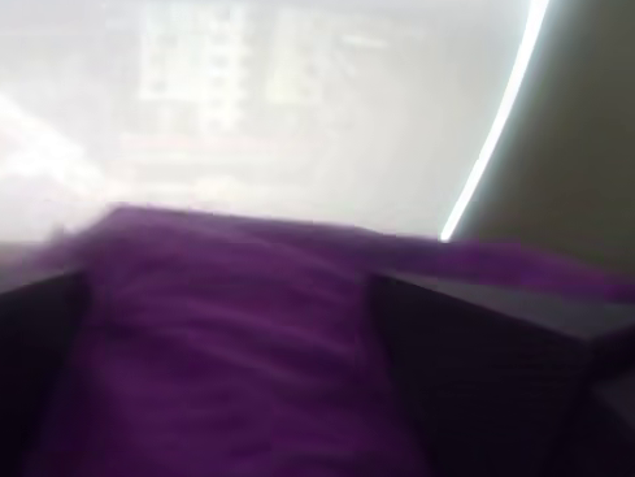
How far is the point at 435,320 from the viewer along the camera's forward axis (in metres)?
0.083

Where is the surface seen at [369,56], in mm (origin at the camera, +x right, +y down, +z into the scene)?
(63, -197, 464)

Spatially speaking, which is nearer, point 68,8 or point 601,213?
point 68,8

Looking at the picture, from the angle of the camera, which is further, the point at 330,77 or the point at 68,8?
the point at 330,77

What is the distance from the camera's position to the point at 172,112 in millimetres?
450

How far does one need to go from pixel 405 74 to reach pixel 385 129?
0.240 ft

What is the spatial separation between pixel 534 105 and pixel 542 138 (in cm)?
4.6

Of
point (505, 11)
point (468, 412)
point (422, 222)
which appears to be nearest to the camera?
point (468, 412)

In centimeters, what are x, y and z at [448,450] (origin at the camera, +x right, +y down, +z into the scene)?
(2.7, 4.2, 7.9)

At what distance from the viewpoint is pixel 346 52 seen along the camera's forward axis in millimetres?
455

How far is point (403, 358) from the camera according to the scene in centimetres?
9.7

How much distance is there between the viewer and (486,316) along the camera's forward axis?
6.9 cm

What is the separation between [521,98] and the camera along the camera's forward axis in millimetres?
557

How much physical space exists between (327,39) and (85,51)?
257 millimetres

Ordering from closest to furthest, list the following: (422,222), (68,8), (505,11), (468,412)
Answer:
1. (468,412)
2. (68,8)
3. (505,11)
4. (422,222)

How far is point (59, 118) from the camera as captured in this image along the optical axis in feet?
1.359

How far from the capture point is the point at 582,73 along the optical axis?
19.37 inches

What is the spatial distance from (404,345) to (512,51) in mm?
535

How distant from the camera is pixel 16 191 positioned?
17.49 inches

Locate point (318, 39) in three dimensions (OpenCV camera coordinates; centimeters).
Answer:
(0.7, -20.7, 43.7)

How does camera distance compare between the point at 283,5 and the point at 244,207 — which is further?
the point at 244,207

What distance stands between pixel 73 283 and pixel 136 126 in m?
0.407

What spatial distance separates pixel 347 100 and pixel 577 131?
323 mm
